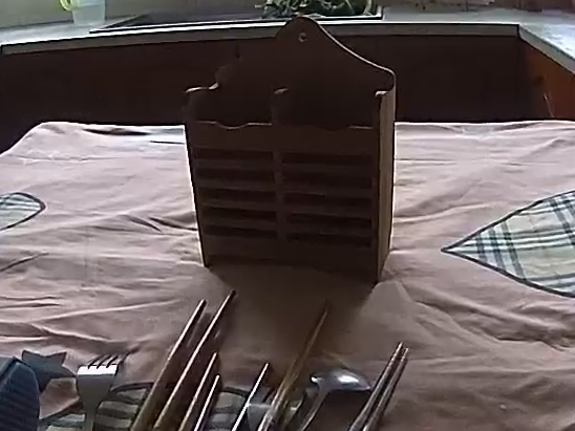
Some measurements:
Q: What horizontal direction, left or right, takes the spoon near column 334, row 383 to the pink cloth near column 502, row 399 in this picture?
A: Right.
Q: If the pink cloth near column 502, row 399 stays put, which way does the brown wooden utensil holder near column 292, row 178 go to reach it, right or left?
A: Right.
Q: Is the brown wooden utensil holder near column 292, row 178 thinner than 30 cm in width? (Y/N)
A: Y.
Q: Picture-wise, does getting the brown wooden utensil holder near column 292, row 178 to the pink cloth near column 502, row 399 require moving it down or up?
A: Down.
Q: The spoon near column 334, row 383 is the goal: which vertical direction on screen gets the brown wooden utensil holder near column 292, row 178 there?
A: Down.
